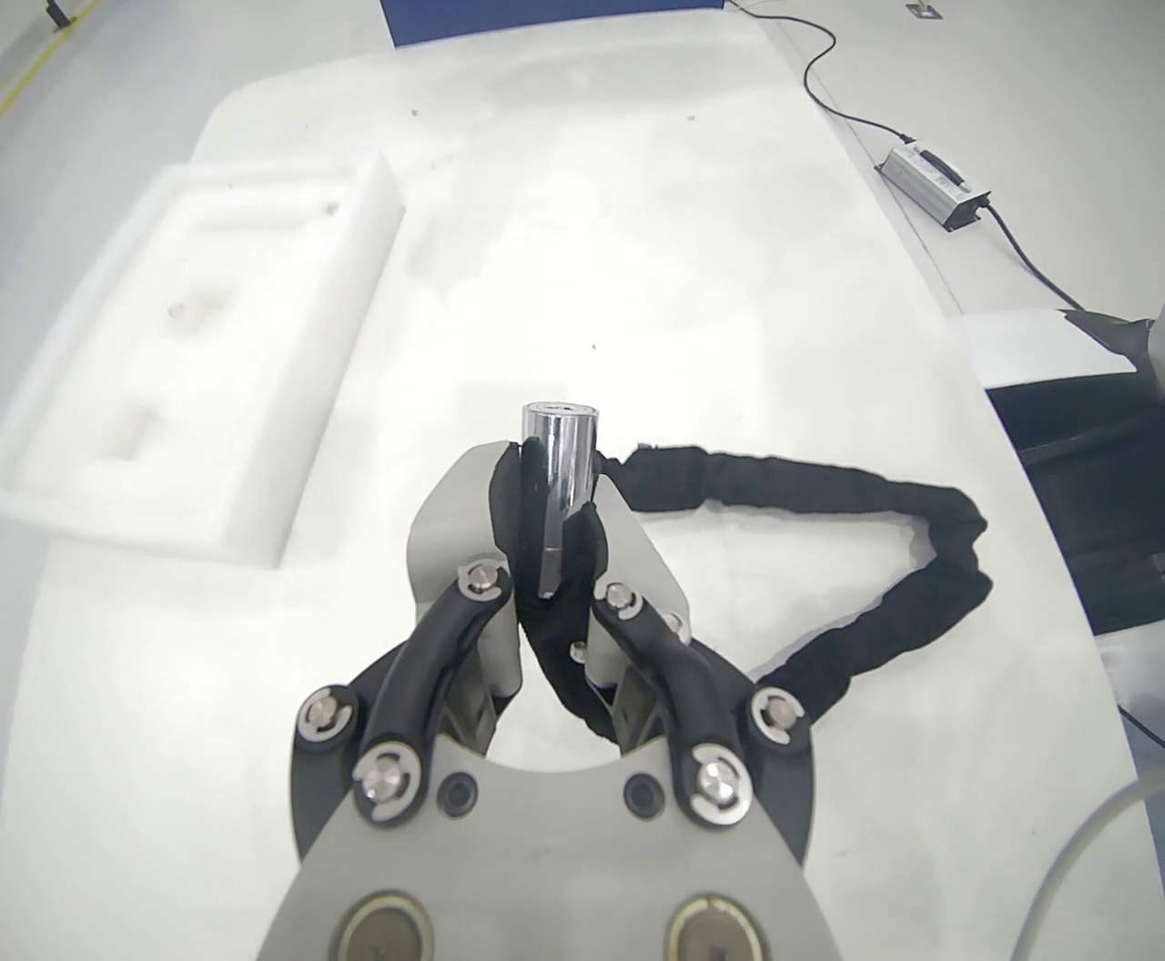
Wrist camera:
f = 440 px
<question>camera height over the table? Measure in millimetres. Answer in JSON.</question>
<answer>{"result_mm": 227}</answer>
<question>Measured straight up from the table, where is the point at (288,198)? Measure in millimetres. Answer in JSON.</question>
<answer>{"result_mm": 31}</answer>
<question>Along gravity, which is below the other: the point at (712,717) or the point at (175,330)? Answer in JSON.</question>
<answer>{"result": "point at (175,330)"}</answer>
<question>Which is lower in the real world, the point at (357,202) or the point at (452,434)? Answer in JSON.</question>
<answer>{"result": "point at (452,434)"}</answer>
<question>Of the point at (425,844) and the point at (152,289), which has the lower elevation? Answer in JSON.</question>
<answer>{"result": "point at (152,289)"}</answer>
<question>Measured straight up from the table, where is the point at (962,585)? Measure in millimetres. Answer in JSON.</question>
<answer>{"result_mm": 18}</answer>
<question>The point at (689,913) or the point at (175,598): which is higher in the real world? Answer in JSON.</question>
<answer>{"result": "point at (689,913)"}</answer>
